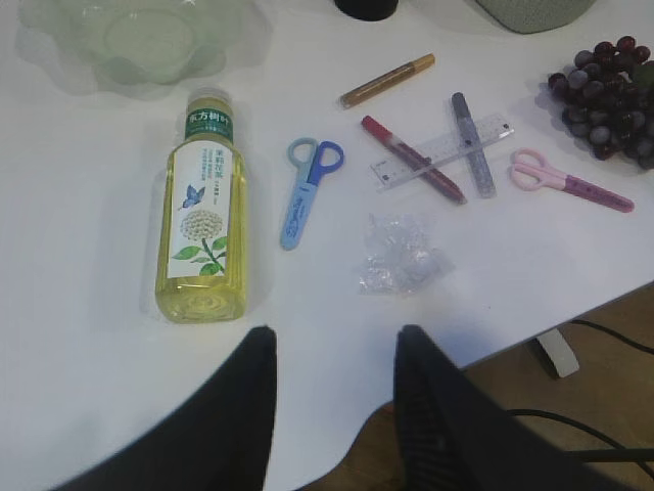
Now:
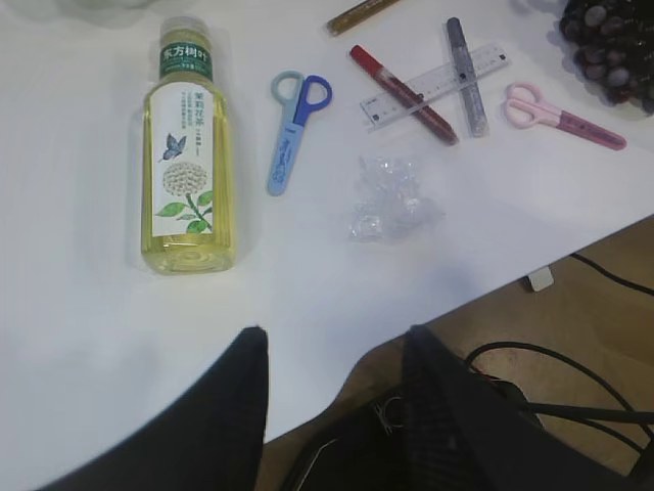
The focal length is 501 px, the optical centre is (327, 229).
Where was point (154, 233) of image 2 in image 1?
[169, 275]
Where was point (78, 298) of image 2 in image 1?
[90, 343]
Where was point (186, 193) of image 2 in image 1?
[202, 238]
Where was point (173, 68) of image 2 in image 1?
[197, 130]
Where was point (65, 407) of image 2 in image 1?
[68, 454]
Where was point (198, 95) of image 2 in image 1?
[219, 152]
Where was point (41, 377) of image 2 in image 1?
[47, 422]
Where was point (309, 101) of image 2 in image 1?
[322, 164]
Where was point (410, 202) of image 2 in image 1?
[419, 254]
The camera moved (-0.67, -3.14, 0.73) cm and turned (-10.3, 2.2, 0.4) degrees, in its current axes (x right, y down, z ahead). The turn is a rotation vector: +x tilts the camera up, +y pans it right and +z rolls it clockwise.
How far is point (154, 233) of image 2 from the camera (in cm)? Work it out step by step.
In image 1: (169, 275)
Lens distortion: small
With the camera's turn undone = (169, 275) rotated by (10.3, -2.2, -0.4) degrees = (148, 186)
Parallax in y = 186 - 233 = -47 px
Pixels from centre = 186 - 229 = -43 px
Depth = (focal length × move down - pixels from centre × move ahead) / parallax = (501 × (-3.14) - (-43) × 0.73) / (-47) = (-1573.14 - (-31.39)) / (-47) = -1541.75 / (-47) = 32.8 cm
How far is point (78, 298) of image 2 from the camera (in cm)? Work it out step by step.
In image 1: (90, 343)
Lens distortion: small
With the camera's turn undone = (90, 343) rotated by (10.3, -2.2, -0.4) degrees = (73, 254)
Parallax in y = 254 - 298 = -44 px
Pixels from centre = 254 - 229 = 25 px
Depth = (focal length × move down - pixels from centre × move ahead) / parallax = (501 × (-3.14) - 25 × 0.73) / (-44) = (-1573.14 - 18.25) / (-44) = -1591.39 / (-44) = 36.2 cm
